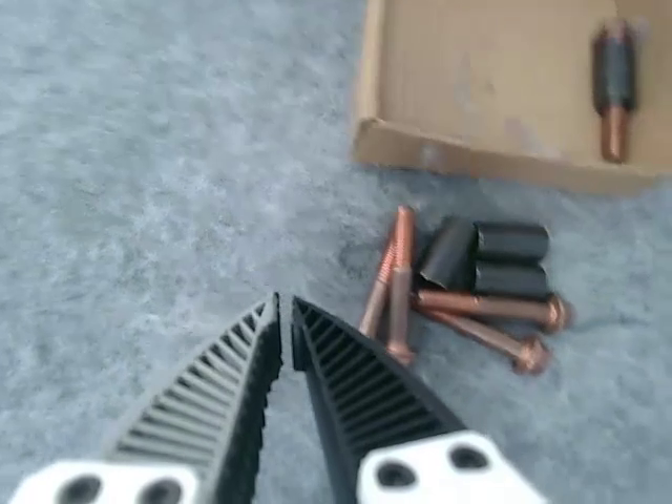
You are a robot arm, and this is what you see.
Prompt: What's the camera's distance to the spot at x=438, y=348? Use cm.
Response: about 20.5 cm

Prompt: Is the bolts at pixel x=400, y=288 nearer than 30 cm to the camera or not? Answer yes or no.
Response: yes

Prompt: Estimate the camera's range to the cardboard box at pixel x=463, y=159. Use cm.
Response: about 20.2 cm

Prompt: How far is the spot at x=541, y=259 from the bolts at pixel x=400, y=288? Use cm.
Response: about 6.7 cm

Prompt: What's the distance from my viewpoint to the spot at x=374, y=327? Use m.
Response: about 0.200 m

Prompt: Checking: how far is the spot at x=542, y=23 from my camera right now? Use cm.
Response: about 24.3 cm

